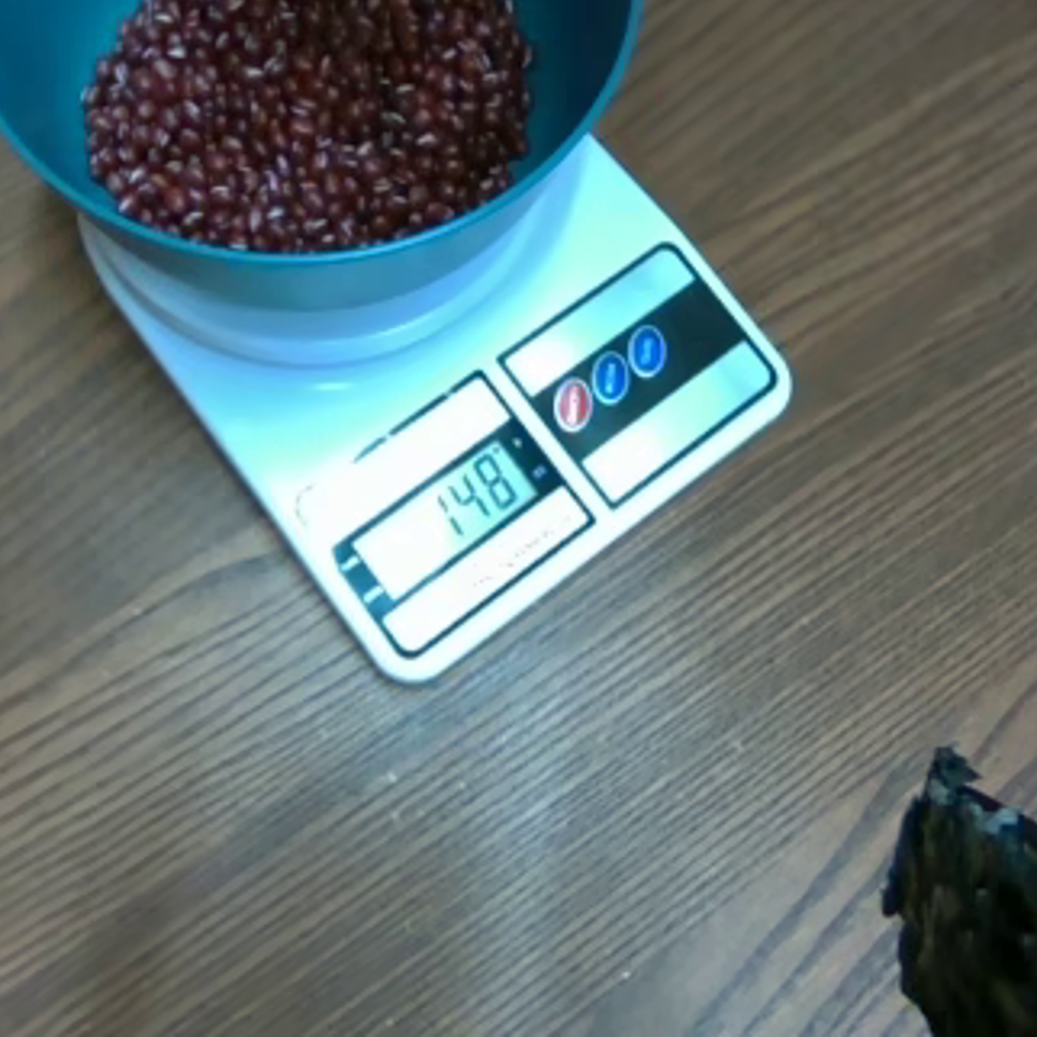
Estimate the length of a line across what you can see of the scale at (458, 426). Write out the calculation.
Physical size ≈ 15.0 cm
Edges: (236, 467), (632, 184)
Size in pixels = √((632 - 236)² + (467 - 184)²) = 487 px
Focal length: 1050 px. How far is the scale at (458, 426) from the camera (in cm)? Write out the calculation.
Depth = focal length × physical size / size in pixels = 1050 × 15.0 / 487 = 32.3 cm
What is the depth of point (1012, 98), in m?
0.366
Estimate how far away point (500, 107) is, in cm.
30.2
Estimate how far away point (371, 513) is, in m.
0.296
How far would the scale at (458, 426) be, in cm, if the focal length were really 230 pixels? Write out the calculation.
Depth = focal length × physical size / size in pixels = 230 × 15.0 / 487 = 7.1 cm
